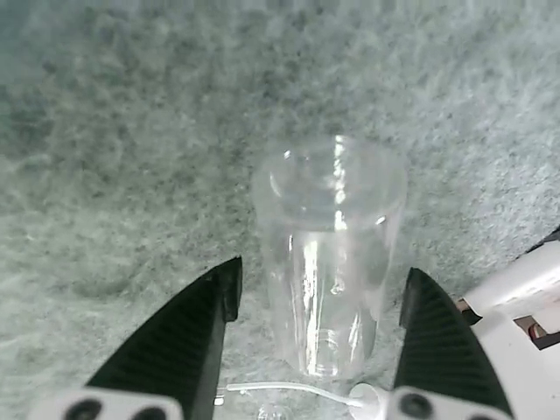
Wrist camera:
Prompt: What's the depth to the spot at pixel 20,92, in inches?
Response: 4

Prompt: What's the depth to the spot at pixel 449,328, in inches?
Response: 4

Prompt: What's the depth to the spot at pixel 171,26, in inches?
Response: 4

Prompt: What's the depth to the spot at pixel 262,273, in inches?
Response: 6

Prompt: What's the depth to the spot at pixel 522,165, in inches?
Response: 7

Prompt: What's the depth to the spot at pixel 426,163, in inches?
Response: 6

